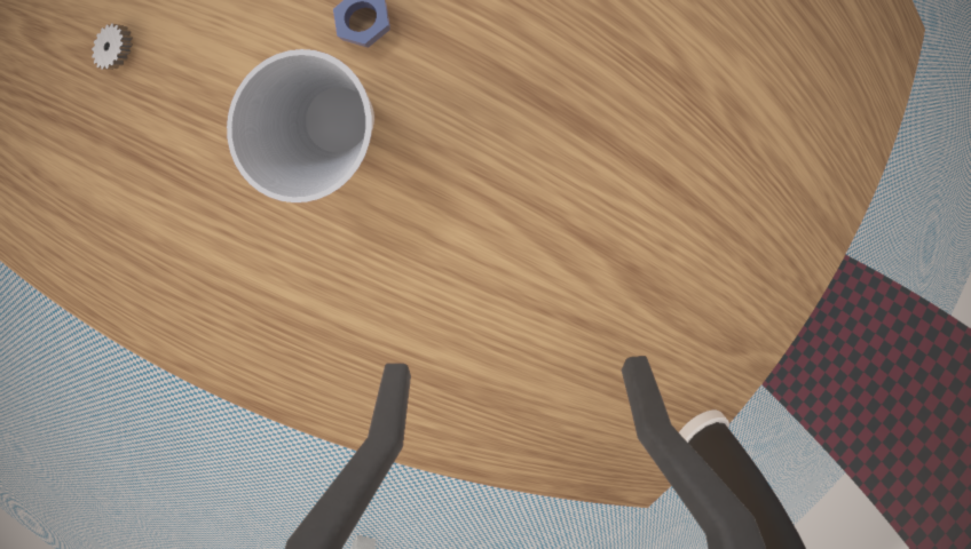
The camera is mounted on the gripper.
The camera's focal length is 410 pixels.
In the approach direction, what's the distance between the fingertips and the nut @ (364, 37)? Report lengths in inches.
8.9in

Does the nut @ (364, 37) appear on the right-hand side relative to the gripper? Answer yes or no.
no

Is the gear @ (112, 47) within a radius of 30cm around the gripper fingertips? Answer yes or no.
no

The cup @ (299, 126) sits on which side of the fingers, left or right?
left

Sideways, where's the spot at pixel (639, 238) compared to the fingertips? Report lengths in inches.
right: 5.5in

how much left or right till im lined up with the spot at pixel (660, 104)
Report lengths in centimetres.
right: 14.9cm

